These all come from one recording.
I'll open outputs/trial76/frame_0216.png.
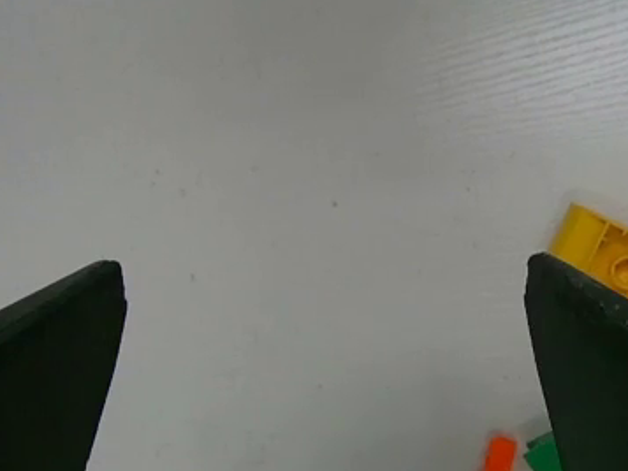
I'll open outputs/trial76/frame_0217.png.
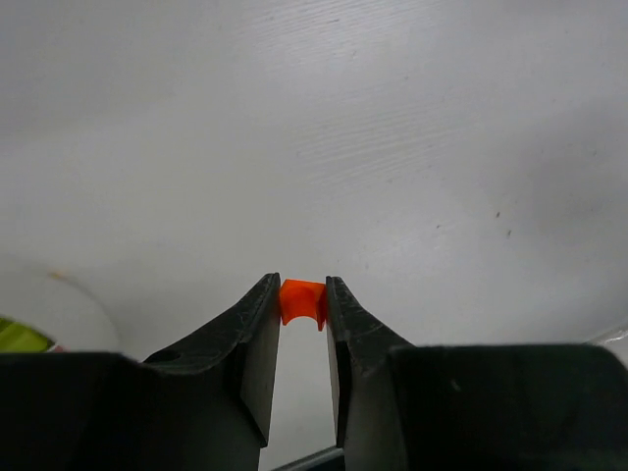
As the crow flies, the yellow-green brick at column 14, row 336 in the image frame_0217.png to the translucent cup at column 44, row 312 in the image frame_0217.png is two centimetres.
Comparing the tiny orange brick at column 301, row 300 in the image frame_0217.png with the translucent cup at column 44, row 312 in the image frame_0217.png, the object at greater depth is the translucent cup.
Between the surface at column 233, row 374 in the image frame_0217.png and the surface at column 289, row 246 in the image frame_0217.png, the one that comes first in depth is the surface at column 233, row 374 in the image frame_0217.png.
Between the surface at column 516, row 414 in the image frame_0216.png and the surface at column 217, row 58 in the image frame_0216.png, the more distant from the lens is the surface at column 217, row 58 in the image frame_0216.png.
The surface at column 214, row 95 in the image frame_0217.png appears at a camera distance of thirty-two centimetres.
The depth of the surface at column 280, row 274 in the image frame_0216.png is thirty-five centimetres.
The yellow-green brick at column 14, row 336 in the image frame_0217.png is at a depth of twenty-four centimetres.
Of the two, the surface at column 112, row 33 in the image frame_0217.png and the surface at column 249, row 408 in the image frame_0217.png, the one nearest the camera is the surface at column 249, row 408 in the image frame_0217.png.
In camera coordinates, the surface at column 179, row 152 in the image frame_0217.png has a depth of thirty-two centimetres.
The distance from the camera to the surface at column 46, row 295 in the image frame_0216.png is twelve centimetres.
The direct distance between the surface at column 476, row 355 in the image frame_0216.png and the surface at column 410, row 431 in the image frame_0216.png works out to five centimetres.
